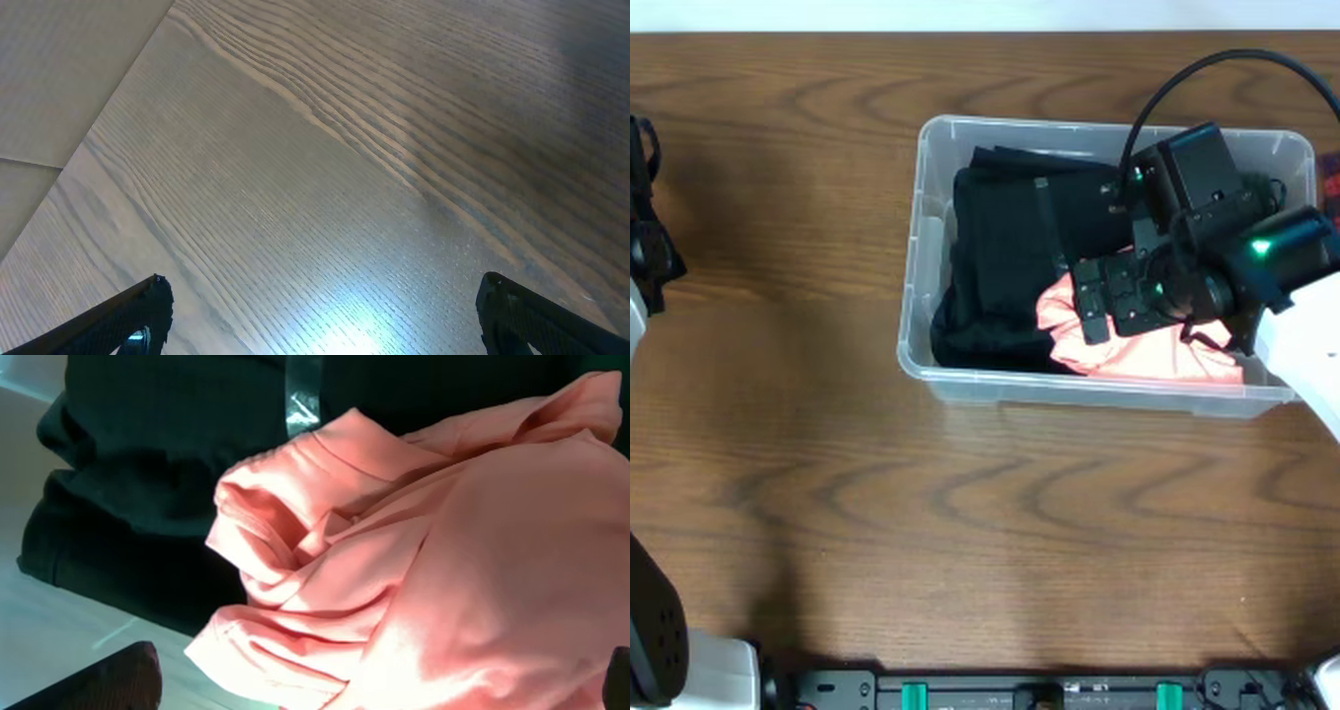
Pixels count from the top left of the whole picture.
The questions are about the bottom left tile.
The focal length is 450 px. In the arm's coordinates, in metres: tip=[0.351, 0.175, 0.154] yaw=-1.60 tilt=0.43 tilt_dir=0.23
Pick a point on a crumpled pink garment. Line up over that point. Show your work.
Crumpled pink garment: at (470, 559)
Where the gripper would land: (403, 614)
Error right in the picture ≈ 0.023 m
Error up in the picture ≈ 0.020 m
Picture right, in the arm's axes = (cos(yaw), sin(yaw)) = (cos(-1.60), sin(-1.60)) = (-0.029, -1.000)
Picture up, in the arm's axes = (-sin(yaw), cos(yaw)) = (1.000, -0.029)
Move = error right × picture right + error up × picture up = 0.023 × (-0.029, -1.000) + 0.020 × (1.000, -0.029) = (0.019, -0.024) m
New position = tip + move = (0.351, 0.175) + (0.019, -0.024) = (0.370, 0.151) m
Distance to move = √(0.019² + (-0.024)²) = 0.031 m
Lined up before moving (within 0.02 m)? 0.031 ≥ 0.02, so no
